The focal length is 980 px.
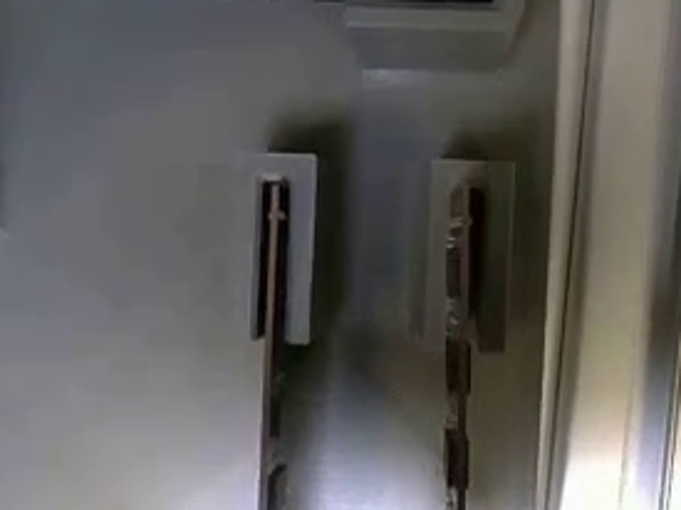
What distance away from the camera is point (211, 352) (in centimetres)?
20.4

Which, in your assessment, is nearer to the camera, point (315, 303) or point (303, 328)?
point (303, 328)

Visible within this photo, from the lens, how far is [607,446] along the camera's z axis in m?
0.20

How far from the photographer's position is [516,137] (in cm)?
19.8

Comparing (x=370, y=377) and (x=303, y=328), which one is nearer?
(x=303, y=328)

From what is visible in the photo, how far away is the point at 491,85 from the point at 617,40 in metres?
0.03

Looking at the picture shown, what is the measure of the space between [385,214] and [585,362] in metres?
0.05

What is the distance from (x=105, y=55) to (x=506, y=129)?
0.275 ft

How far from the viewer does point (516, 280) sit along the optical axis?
0.661 feet

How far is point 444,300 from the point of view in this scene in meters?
0.20

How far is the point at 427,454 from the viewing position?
199 mm

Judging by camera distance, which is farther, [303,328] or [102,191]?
[102,191]

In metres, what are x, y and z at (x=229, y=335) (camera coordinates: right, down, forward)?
(-0.023, 0.017, 0.203)

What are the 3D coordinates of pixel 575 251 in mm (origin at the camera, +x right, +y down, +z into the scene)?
(48, -1, 199)

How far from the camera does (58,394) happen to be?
208 millimetres

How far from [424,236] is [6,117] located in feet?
0.30

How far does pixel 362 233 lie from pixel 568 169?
0.144 feet

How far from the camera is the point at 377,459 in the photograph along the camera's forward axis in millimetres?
201

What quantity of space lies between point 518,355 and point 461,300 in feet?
0.10

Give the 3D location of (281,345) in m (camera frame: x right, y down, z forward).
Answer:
(-0.011, 0.017, 0.184)

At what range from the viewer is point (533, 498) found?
0.20 m
